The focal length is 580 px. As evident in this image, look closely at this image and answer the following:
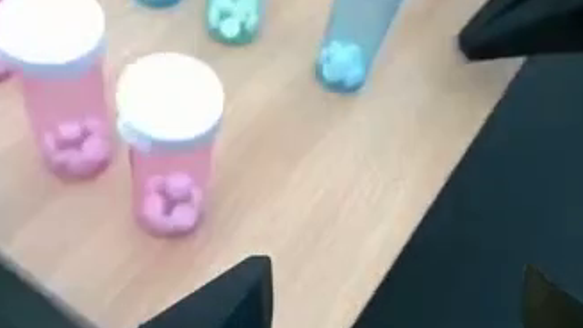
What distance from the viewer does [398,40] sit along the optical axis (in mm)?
256

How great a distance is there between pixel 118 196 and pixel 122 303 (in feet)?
0.12

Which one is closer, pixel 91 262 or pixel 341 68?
pixel 91 262

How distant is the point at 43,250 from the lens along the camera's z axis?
181 mm

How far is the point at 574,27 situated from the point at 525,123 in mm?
239

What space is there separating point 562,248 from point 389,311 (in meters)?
0.14

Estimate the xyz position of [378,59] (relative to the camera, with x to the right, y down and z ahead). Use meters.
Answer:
(0.038, -0.044, 0.247)

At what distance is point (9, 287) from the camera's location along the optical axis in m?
0.14

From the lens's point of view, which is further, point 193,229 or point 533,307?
point 193,229

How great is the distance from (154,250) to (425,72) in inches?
5.41

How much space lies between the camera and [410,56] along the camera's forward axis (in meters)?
0.25

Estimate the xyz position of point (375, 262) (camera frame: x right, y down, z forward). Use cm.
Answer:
(2.8, 3.3, 19.2)

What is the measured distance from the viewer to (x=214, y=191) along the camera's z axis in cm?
19.7

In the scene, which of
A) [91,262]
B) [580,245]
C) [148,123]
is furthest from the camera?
[580,245]

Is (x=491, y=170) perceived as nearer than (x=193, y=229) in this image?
No

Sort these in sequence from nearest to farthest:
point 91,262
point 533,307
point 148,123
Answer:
point 533,307, point 148,123, point 91,262

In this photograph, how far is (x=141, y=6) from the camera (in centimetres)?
24.0

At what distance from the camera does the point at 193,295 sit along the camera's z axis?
0.09 meters

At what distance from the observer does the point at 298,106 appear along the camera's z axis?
0.23 metres

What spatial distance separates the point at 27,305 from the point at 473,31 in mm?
188

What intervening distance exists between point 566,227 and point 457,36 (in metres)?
0.21

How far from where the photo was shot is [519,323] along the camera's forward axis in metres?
0.35

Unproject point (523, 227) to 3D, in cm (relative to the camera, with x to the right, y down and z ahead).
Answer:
(16.6, 4.5, 39.8)
